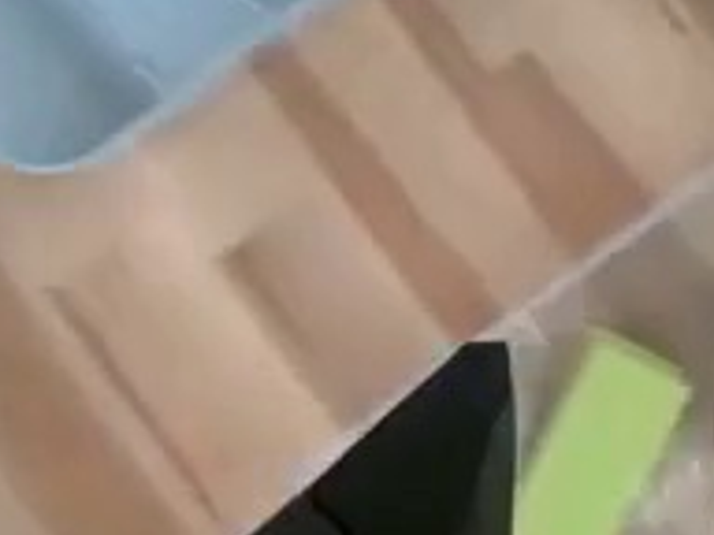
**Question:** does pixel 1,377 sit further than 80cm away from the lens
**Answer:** No

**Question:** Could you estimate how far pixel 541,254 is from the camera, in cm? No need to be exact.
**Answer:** I'd estimate 36cm.

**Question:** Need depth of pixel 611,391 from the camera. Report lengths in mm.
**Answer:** Close to 331mm.

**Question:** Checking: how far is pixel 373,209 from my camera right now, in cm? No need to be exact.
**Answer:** Pixel 373,209 sits about 37cm away.

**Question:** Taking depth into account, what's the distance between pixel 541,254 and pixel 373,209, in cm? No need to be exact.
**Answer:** Around 5cm.

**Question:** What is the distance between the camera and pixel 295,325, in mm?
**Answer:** The camera is 379mm from pixel 295,325.

